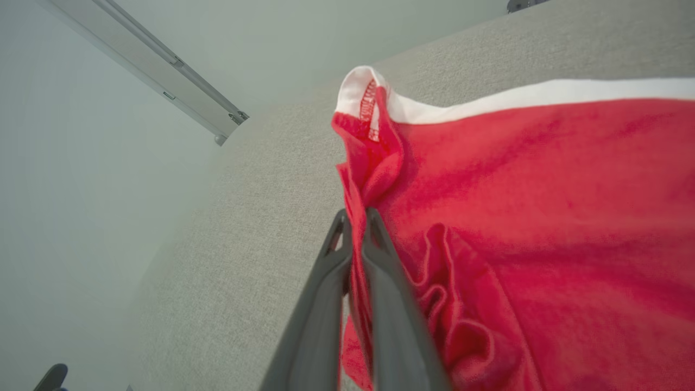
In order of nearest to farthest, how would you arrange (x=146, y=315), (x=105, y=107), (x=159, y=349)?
1. (x=159, y=349)
2. (x=146, y=315)
3. (x=105, y=107)

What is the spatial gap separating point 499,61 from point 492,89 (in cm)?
3.6

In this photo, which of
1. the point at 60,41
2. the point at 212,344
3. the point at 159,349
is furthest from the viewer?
the point at 60,41

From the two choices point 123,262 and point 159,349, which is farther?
point 123,262

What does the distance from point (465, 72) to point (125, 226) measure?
3.235 ft

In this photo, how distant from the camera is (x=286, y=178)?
11.91 inches

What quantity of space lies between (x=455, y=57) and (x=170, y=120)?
98.0 centimetres

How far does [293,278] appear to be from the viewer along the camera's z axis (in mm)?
216

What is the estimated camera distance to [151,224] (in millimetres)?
857

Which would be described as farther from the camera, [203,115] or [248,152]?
[203,115]

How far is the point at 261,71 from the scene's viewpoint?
843mm

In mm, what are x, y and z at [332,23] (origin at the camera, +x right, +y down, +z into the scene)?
(-37, -400, 617)

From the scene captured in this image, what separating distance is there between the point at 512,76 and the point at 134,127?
3.369ft

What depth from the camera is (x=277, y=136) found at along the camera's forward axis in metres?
0.388

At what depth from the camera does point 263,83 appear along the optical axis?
35.09 inches

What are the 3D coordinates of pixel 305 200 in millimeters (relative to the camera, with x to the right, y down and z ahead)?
(-41, 5, 260)

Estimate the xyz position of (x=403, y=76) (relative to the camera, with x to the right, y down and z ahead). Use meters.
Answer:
(0.059, -0.128, 0.288)

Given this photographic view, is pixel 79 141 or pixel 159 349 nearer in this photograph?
pixel 159 349

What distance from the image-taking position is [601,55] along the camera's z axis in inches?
6.51

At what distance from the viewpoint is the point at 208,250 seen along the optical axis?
1.084 ft

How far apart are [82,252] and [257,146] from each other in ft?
2.133

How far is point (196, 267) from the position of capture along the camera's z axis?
1.074ft

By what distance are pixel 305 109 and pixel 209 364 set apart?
0.321m
